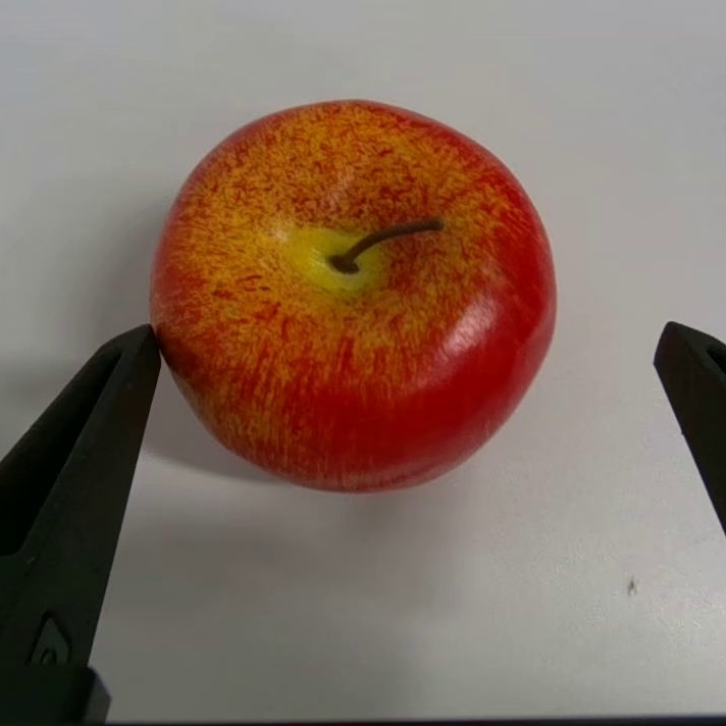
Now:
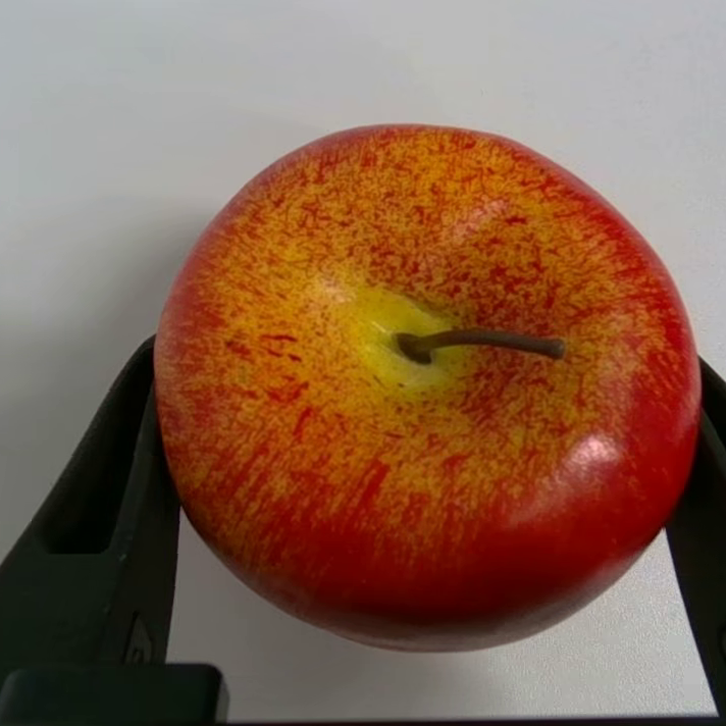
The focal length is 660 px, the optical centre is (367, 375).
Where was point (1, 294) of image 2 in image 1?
[15, 245]
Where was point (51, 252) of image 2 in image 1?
[56, 211]
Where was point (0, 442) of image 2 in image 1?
[15, 364]
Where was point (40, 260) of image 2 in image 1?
[47, 218]
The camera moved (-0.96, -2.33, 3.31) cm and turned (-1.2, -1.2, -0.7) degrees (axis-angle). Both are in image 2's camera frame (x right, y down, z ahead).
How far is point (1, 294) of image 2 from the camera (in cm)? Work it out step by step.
Same point in image 1: (15, 245)
Lens distortion: small
Without the rotation = (15, 245) rotated by (1.2, 1.2, 0.7) degrees = (33, 228)
Shift in y = 228 - 294 = -66 px
Pixels from centre = 228 - 375 = -147 px
Depth = (focal length * move down - pixels from centre * move ahead) / shift = (660 * (-2.33) - (-147) * 3.31) / (-66) = (-1537.8 - (-486.57)) / (-66) = -1051.23 / (-66) = 15.9 cm
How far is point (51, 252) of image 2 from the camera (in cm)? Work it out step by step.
Same point in image 1: (56, 211)
Lens distortion: small
Without the rotation = (56, 211) rotated by (1.2, 1.2, 0.7) degrees = (73, 194)
Shift in y = 194 - 252 = -58 px
Pixels from centre = 194 - 375 = -181 px
Depth = (focal length * move down - pixels from centre * move ahead) / shift = (660 * (-2.33) - (-181) * 3.31) / (-58) = (-1537.8 - (-599.11)) / (-58) = -938.69 / (-58) = 16.2 cm
